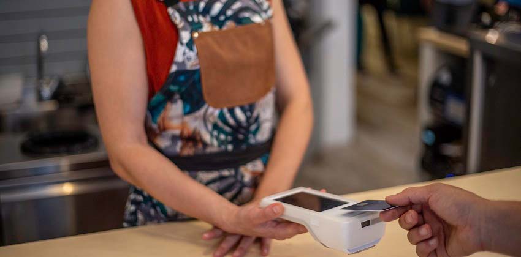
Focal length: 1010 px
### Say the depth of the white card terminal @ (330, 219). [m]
about 1.33 metres

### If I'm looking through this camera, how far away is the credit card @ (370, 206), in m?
about 1.34 metres

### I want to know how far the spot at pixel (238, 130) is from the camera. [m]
about 1.67 metres

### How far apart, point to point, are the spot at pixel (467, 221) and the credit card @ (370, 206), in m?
about 0.13 metres

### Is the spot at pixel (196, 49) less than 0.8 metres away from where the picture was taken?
no

